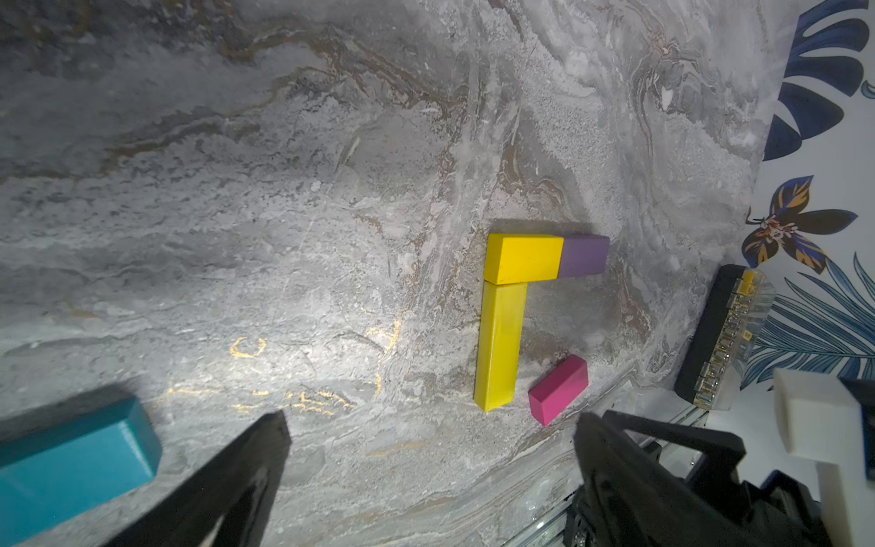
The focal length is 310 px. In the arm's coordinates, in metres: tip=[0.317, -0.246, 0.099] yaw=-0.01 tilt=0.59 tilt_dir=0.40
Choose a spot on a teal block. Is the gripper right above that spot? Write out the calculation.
Teal block: at (71, 459)
Spot straight below the gripper: (348, 324)
Error right in the image ≈ -0.105 m
Error up in the image ≈ -0.018 m
Image right, in the arm's axes = (cos(yaw), sin(yaw)) = (cos(-0.01), sin(-0.01)) = (1.000, -0.010)
Image up, in the arm's axes = (-sin(yaw), cos(yaw)) = (0.010, 1.000)
Move = error right * image right + error up * image up = -0.105 * (1.000, -0.010) + (-0.018) * (0.010, 1.000) = (-0.105, -0.017) m
Goal = tip + move = (0.317, -0.246) + (-0.105, -0.017) = (0.212, -0.263) m
Length of the move = sqrt((-0.105)^2 + (-0.017)^2) = 0.106 m
Lined up (within 0.02 m)? 0.106 >= 0.02, so no
